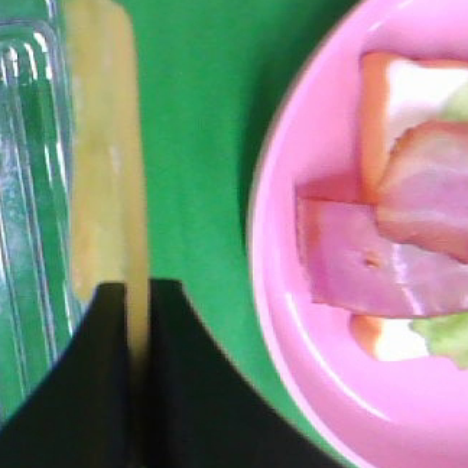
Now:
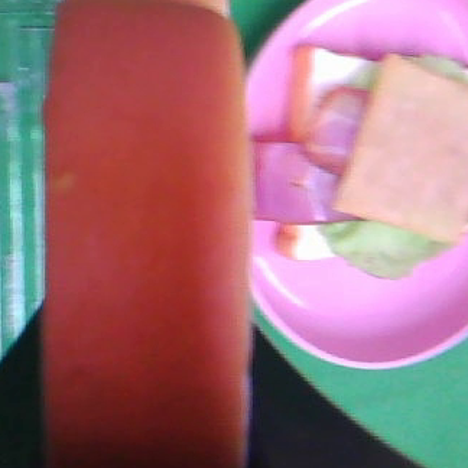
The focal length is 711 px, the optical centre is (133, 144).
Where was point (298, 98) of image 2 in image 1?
[370, 135]
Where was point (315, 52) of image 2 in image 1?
[391, 65]
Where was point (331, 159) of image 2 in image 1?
[419, 230]
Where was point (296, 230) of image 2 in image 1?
[377, 323]
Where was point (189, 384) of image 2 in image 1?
moved
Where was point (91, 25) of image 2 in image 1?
moved
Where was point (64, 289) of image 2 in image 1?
moved
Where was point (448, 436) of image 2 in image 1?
out of view
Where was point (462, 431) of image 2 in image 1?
out of view
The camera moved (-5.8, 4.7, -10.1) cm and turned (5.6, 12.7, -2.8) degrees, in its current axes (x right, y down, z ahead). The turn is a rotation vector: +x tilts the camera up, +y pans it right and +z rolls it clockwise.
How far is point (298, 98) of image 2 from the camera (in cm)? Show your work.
Same point in image 1: (370, 135)
Lens distortion: small
With the camera's turn undone = (370, 135) rotated by (-5.6, -12.7, 2.8) degrees = (203, 211)
Shift in y = 211 - 98 = 113 px
Pixels from centre = 211 - 144 = 67 px
Depth = (focal length * move down - pixels from centre * move ahead) / shift = (711 * 4.7 - 67 * (-10.1)) / 113 = (3341.7 - (-676.7)) / 113 = 4018.4 / 113 = 35.6 cm
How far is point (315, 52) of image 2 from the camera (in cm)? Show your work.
Same point in image 1: (391, 65)
Lens distortion: small
With the camera's turn undone = (391, 65) rotated by (-5.6, -12.7, 2.8) degrees = (224, 146)
Shift in y = 146 - 52 = 94 px
Pixels from centre = 146 - 144 = 2 px
Depth = (focal length * move down - pixels from centre * move ahead) / shift = (711 * 4.7 - 2 * (-10.1)) / 94 = (3341.7 - (-20.2)) / 94 = 3361.9 / 94 = 35.8 cm
